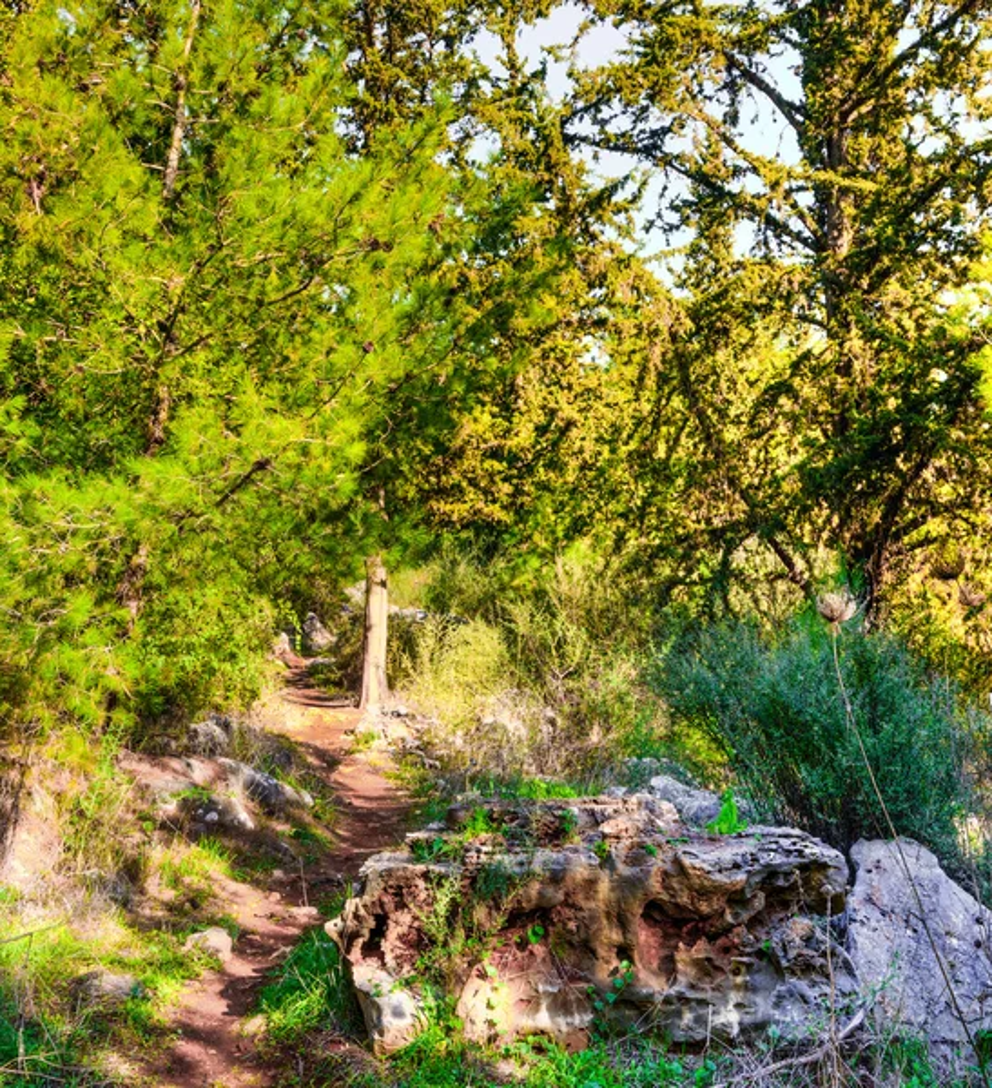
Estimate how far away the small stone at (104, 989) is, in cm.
404.3
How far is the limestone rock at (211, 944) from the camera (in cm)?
485.2
